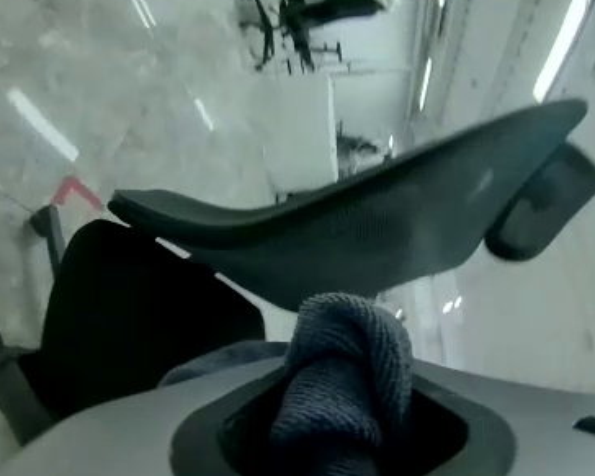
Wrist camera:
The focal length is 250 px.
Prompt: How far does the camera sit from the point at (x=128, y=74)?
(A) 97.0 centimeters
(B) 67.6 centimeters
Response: B

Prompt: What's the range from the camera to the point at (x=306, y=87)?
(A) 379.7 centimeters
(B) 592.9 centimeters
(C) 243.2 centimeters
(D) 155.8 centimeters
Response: C

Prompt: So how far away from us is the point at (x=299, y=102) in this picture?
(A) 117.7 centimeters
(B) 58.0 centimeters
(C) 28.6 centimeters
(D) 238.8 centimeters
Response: D

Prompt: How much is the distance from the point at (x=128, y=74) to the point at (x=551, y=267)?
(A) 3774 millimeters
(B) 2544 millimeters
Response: A

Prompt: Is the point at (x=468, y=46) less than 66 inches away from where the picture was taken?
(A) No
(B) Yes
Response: A

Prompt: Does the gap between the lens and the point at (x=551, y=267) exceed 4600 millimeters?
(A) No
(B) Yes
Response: A

